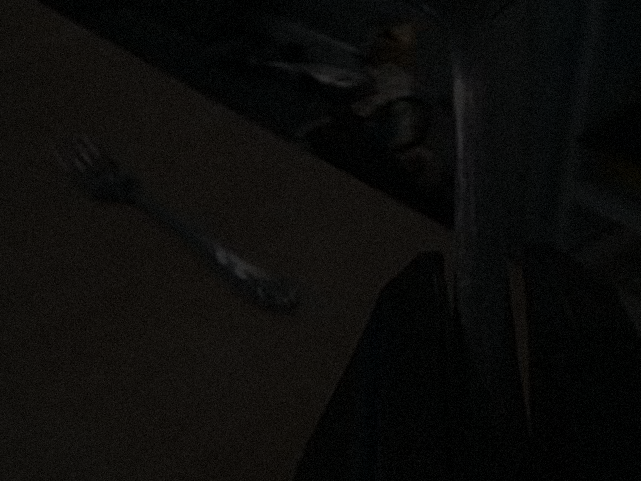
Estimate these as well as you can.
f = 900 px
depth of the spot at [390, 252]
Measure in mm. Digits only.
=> 370
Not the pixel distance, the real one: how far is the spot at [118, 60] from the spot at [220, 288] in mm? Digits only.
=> 288
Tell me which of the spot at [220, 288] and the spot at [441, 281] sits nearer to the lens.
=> spot at [441, 281]
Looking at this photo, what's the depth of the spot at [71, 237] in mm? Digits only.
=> 404
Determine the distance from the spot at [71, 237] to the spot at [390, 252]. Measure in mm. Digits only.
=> 143
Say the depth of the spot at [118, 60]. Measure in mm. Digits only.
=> 596
